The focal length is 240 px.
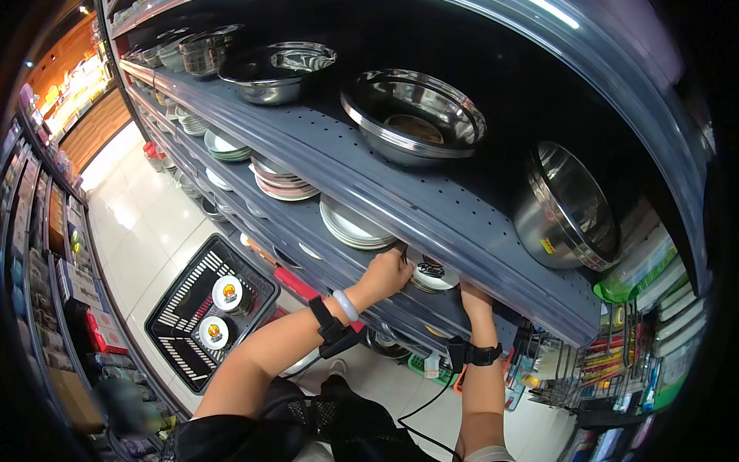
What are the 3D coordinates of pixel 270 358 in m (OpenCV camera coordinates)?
(-0.128, 0.171, 0.262)

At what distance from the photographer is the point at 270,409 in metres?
0.357

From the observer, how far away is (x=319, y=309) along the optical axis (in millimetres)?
333

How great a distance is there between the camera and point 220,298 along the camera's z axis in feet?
2.298

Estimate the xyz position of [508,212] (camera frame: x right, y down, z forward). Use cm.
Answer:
(19.0, -2.2, 28.4)

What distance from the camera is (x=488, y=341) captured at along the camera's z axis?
0.341 m

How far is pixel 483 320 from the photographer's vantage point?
0.350 m

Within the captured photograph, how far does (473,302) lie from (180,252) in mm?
1805

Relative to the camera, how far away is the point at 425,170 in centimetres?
29.1

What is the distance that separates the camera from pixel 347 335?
1.174 feet

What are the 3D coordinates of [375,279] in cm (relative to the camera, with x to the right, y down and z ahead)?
(1.0, 7.6, 36.6)

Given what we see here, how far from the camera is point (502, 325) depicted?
453mm

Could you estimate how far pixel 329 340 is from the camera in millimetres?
331
